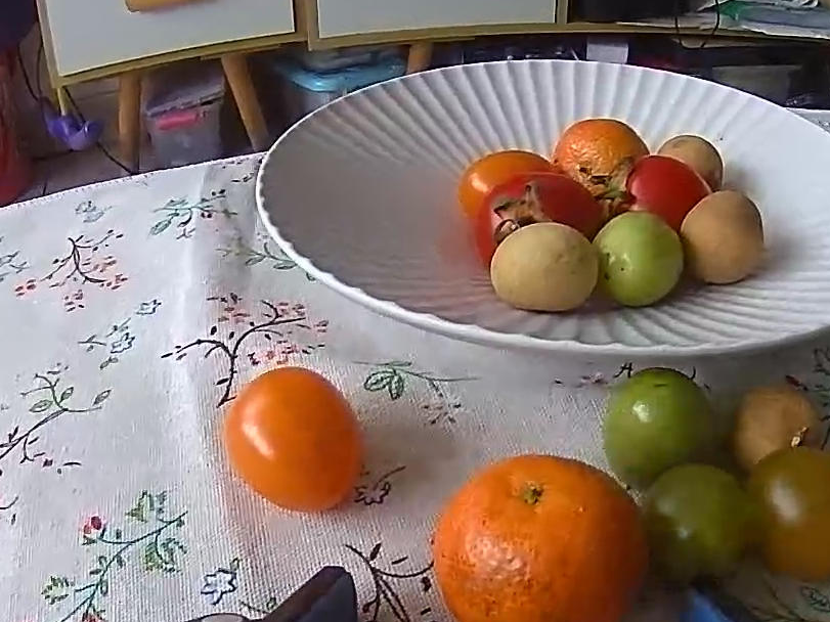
<question>How wide do my fingers need to spread to hold the orange tomato @ (x=293, y=443)? Round it. Reply in plain English.</question>
<answer>Edge to edge, the orange tomato @ (x=293, y=443) spans 3 cm.</answer>
<question>Nearer to camera: the orange tomato @ (x=293, y=443), or the tangerine @ (x=537, y=544)? Reply in plain English.</question>
<answer>From the camera's viewpoint, the closer of the orange tomato @ (x=293, y=443) and the tangerine @ (x=537, y=544) is the tangerine.</answer>
<question>camera to the white ribbed bowl distance pls
Round it. Reply in plain English.</question>
<answer>The white ribbed bowl appears at a camera distance of 24 cm.</answer>
